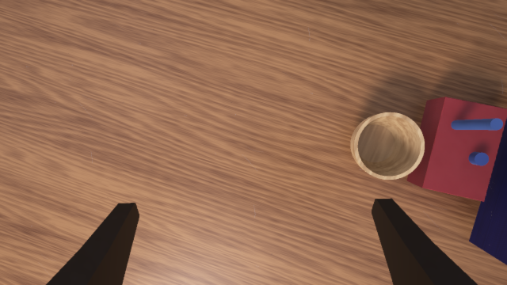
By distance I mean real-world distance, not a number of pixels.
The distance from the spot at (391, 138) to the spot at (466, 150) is 0.06 meters.
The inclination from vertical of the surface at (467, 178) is 90 degrees.
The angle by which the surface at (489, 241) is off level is 90 degrees.
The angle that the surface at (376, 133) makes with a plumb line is 90 degrees.
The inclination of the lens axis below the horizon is 83 degrees.
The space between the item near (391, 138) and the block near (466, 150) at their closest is 0.01 meters.
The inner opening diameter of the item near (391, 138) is 0.05 meters.
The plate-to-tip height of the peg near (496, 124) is 0.05 meters.
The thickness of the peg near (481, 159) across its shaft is 0.01 meters.
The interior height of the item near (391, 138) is 0.04 meters.
